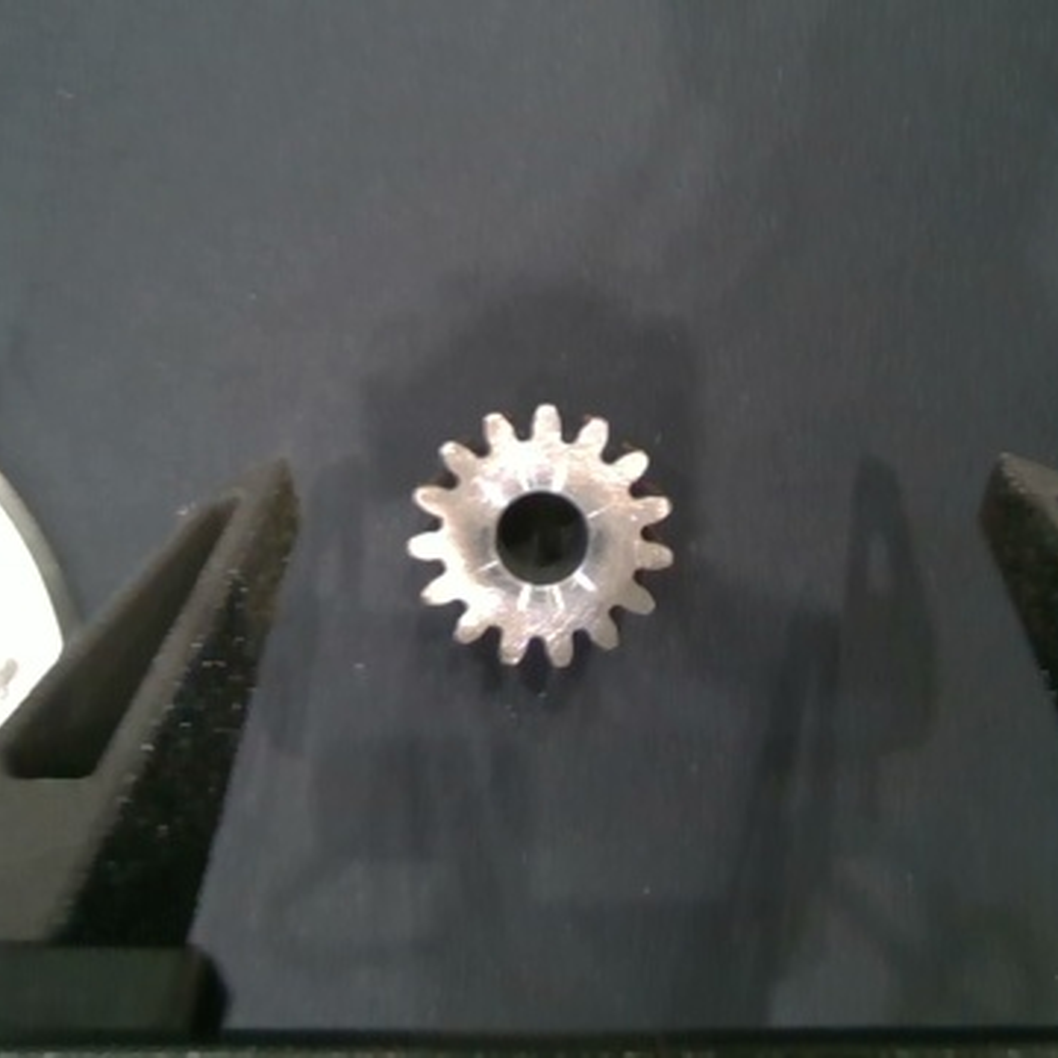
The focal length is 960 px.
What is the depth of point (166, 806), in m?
0.08
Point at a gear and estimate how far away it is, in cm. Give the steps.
Location: (568, 512)
Endpoints: (540, 409), (540, 639)
Span in pixels = 639 − 409 = 230 px
Actual span ≈ 3.9 cm
Distance from the camera = focal length × actual span ÷ span in pixels = 960 × 3.9 ÷ 230 = 16.3 cm
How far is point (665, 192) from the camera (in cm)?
16.8
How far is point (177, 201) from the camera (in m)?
0.17
